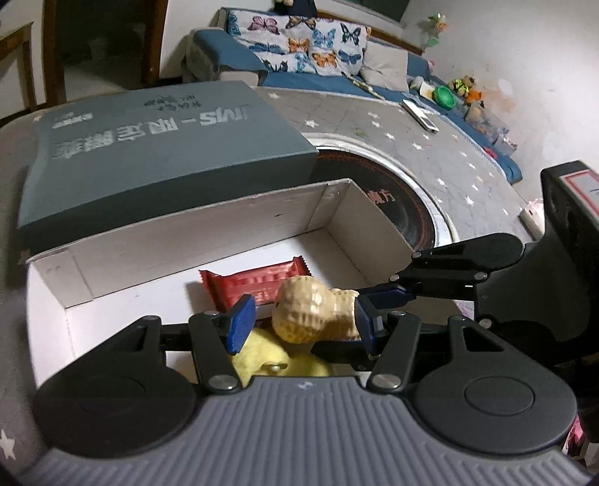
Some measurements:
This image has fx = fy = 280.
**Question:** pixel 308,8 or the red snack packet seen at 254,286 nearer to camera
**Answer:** The red snack packet seen at 254,286

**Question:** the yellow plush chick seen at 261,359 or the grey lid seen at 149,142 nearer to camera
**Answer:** The yellow plush chick

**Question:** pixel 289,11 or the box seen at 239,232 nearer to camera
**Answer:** The box seen at 239,232

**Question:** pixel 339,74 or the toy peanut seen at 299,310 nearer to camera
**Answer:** The toy peanut seen at 299,310

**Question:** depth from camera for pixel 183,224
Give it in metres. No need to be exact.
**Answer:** 0.18 metres

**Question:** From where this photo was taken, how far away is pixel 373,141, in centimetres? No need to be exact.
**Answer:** 49 centimetres

